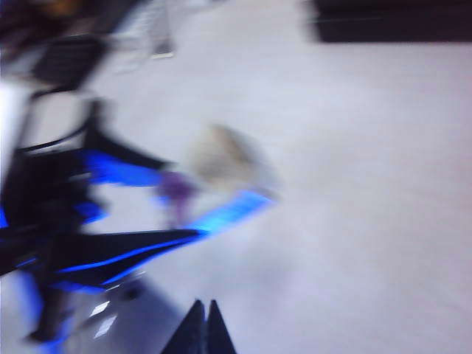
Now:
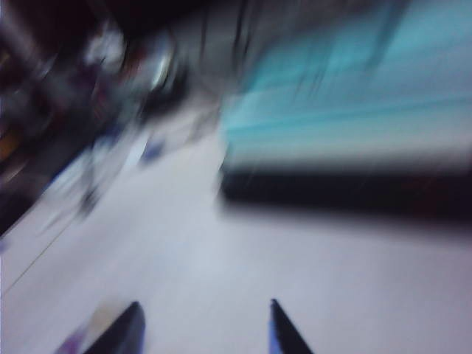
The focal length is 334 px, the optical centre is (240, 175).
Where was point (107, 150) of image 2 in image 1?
out of view
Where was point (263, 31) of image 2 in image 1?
out of view
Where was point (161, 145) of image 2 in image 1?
out of view
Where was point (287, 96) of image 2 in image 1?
out of view
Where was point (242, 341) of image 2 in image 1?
[355, 162]
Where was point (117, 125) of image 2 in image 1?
out of view
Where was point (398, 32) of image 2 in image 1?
out of view
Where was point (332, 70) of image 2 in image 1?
out of view
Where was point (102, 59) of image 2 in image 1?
out of view
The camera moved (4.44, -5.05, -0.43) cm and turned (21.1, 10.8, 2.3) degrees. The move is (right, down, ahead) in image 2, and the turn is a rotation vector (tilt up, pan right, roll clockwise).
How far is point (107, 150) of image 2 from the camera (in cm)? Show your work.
Same point in image 1: out of view, so can't triangulate
Depth: about 72.2 cm
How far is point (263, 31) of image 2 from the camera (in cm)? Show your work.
Same point in image 1: out of view, so can't triangulate
Depth: about 49.8 cm
